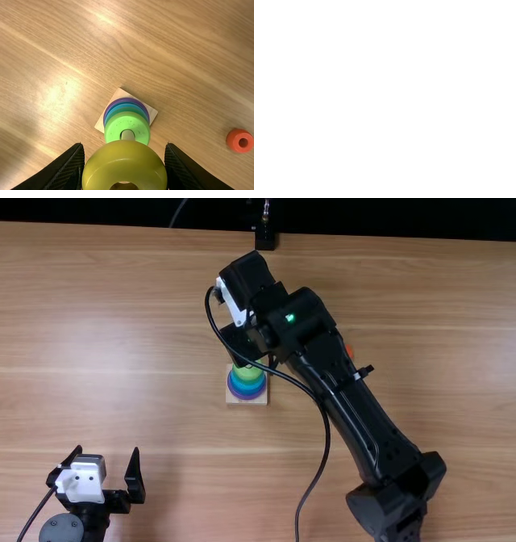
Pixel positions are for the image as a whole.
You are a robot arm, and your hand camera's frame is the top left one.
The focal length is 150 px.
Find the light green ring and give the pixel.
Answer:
(114, 127)

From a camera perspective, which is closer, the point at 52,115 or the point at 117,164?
the point at 117,164

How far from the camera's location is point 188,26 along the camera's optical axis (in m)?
0.282

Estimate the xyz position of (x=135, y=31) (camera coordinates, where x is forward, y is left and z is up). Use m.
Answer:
(0.283, -0.020, 0.119)

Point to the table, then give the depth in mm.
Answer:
[178,44], 284 mm

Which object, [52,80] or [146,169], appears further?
[52,80]

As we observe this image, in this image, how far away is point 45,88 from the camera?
0.289 meters

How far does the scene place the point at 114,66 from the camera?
28.6 cm

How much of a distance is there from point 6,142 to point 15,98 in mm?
88

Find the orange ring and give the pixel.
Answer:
(232, 138)

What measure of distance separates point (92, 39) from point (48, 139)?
20.6 centimetres

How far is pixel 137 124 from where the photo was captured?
6.82 inches

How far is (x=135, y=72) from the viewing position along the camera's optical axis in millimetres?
287

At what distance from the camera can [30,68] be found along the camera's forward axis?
0.941 ft

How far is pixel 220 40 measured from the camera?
0.929ft

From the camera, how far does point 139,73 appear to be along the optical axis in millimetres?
287

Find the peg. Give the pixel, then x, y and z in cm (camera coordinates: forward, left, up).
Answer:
(127, 135), at (15.9, -0.4, -4.2)

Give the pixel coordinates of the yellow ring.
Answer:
(125, 163)

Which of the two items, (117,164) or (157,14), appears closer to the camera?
(117,164)

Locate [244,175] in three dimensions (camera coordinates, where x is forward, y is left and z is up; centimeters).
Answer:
(29.7, -23.2, -15.6)

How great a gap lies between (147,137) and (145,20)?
21.4 centimetres

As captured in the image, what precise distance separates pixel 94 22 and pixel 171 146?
0.269 meters
